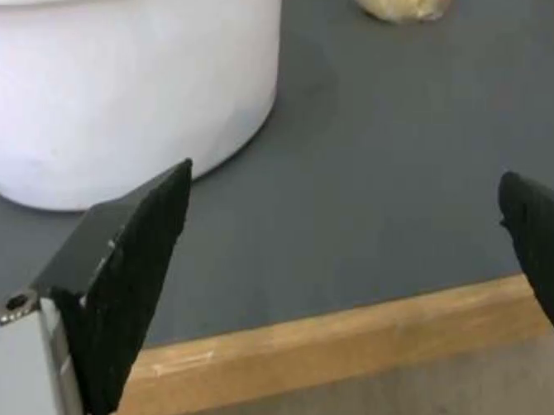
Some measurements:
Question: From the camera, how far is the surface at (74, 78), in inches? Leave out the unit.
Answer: 6.6

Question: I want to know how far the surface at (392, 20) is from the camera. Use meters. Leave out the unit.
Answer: 0.353

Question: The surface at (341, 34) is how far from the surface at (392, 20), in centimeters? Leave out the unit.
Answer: 4.8

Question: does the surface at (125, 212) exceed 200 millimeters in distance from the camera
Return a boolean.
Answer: False

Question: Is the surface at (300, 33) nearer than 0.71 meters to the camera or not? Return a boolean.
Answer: True

